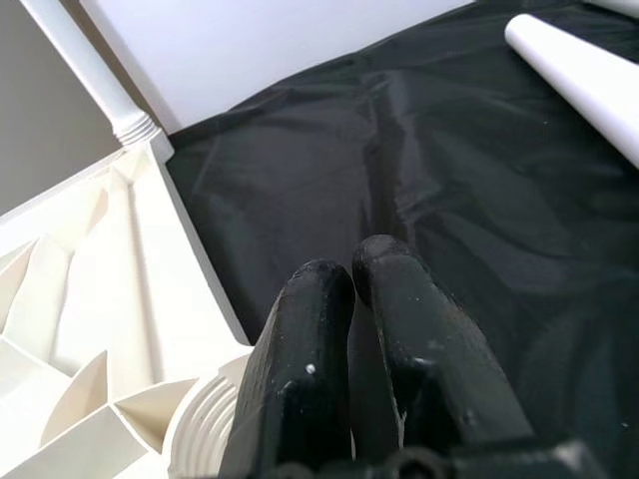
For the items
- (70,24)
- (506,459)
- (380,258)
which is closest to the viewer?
(506,459)

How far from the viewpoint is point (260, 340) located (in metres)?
0.074

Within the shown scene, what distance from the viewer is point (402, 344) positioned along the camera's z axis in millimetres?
60

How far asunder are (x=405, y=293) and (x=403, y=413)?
0.019 metres

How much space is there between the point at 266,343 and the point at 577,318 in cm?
12.8

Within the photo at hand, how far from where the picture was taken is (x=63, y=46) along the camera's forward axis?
16.46 inches

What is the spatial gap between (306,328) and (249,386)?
0.013 meters

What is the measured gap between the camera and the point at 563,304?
15.2 cm

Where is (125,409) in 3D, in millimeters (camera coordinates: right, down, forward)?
(-72, 64, 149)

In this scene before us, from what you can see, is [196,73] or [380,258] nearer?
[380,258]

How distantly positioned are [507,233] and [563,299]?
44 mm

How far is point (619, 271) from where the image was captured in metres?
0.155

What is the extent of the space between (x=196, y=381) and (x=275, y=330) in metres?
0.083

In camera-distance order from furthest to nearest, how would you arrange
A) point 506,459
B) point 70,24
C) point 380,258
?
1. point 70,24
2. point 380,258
3. point 506,459

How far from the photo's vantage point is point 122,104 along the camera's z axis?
17.53 inches

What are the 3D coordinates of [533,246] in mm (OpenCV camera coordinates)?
(94, 5, 178)

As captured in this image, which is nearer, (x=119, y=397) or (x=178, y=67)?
(x=119, y=397)

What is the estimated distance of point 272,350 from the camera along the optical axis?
0.065 meters

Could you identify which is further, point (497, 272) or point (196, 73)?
point (196, 73)

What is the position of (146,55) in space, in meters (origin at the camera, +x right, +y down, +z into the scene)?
(-0.209, -0.216, 0.482)

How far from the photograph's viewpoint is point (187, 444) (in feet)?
0.392

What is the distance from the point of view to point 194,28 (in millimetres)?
463
